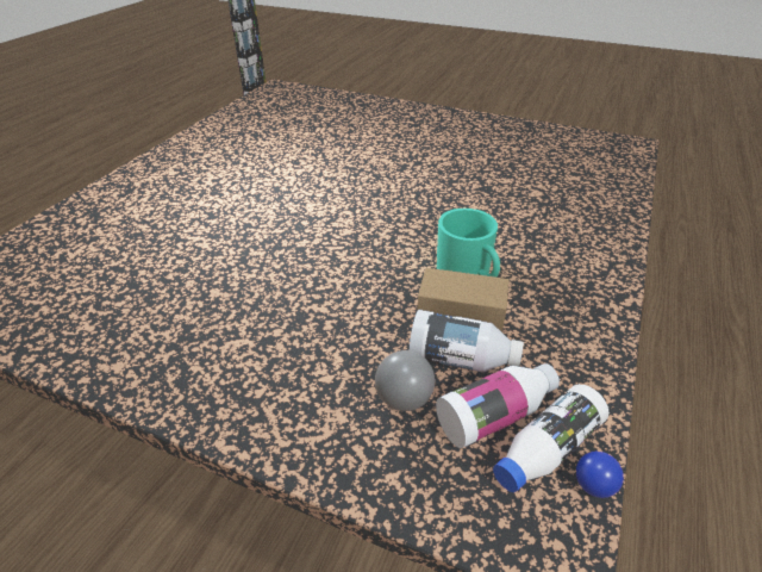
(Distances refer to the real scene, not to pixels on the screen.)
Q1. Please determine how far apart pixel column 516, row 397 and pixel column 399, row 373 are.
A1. 12.4 cm

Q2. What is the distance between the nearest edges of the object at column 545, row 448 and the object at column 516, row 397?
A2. 0.7 cm

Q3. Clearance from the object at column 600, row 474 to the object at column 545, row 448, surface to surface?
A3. 1.0 cm

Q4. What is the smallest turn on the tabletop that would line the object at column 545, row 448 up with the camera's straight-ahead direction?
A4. 50°

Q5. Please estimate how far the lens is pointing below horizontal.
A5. 40°

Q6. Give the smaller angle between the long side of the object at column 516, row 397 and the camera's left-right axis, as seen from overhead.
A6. 28°

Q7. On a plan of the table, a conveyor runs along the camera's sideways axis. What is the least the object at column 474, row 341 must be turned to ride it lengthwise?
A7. 16°

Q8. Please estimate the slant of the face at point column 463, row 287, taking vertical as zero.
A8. 90°

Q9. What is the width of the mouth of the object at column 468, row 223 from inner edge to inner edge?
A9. 7.3 cm

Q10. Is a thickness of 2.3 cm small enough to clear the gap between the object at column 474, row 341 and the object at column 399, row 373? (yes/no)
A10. no

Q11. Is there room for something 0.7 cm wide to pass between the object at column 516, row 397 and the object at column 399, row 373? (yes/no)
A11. yes

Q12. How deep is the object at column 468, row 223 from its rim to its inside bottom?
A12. 7.4 cm

